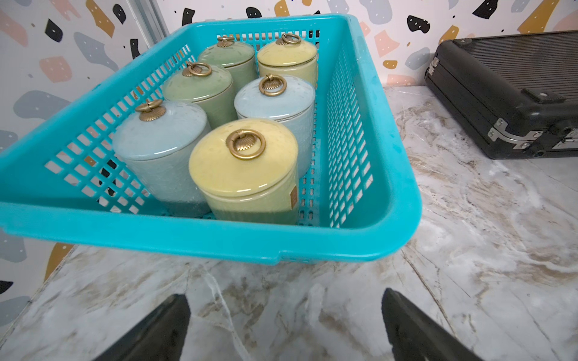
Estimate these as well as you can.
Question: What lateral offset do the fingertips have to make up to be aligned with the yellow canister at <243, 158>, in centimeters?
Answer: left: 2.8 cm

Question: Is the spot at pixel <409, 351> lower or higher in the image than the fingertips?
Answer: lower

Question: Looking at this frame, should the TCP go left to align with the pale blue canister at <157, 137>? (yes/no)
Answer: yes

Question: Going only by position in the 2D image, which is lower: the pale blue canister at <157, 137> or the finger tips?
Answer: the finger tips

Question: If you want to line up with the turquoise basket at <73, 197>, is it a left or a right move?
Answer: left

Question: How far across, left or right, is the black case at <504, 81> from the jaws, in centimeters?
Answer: right: 24.8 cm

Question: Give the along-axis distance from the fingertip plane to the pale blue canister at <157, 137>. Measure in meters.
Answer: about 0.099 m

